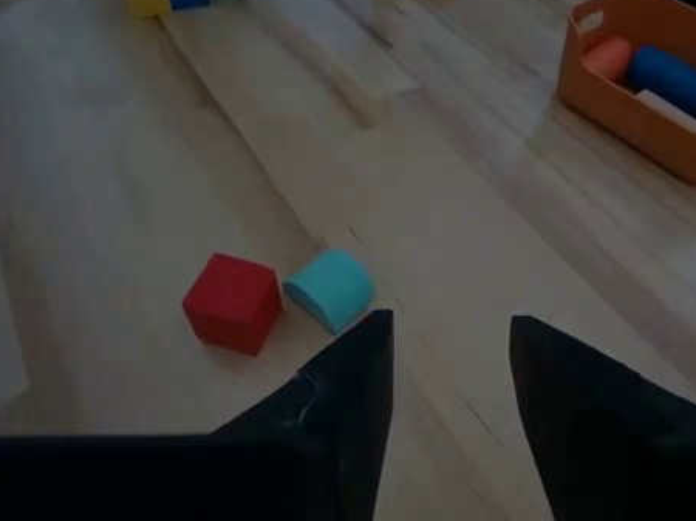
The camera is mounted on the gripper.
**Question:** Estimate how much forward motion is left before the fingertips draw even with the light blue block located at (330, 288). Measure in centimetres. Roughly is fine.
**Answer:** 12

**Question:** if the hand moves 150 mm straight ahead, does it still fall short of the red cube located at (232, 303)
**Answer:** No.

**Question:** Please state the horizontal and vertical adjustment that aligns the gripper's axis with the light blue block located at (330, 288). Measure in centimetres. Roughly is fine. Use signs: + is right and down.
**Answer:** (-5, 5)

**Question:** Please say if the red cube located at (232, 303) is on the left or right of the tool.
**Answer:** left

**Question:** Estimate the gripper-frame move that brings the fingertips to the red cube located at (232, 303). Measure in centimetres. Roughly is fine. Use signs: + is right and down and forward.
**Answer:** (-9, 4, 9)

